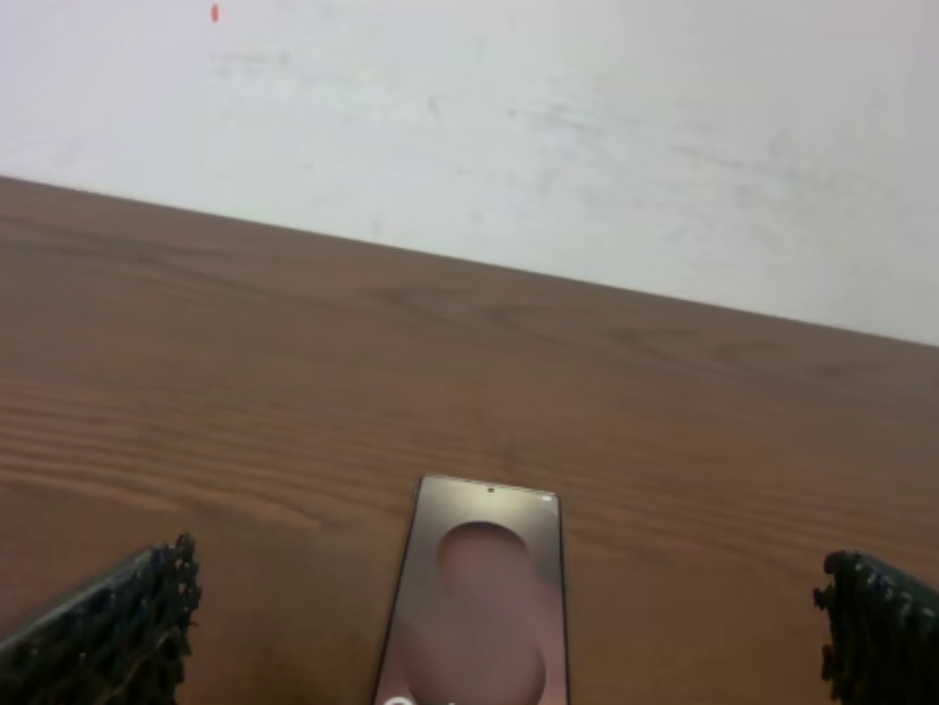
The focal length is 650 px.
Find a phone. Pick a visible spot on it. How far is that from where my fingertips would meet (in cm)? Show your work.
Where the fingertips would meet: pixel (518, 587), depth ~ 9.5 cm
Phone: pixel (473, 662), depth ~ 26.8 cm
Forward = object depth - fingertip depth = 26.8 - 9.5 = 17.3 cm
Right of the fingertips ~ -2.1 cm
Down from the fingertips ~ 9.3 cm
Distance = sqrt(forward**2 + right**2 + down**2) = sqrt(17.3**2 + (-2.1)**2 + 9.3**2) = 19.8 cm
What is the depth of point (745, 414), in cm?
48.8
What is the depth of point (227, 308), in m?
0.452
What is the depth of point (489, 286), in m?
0.575
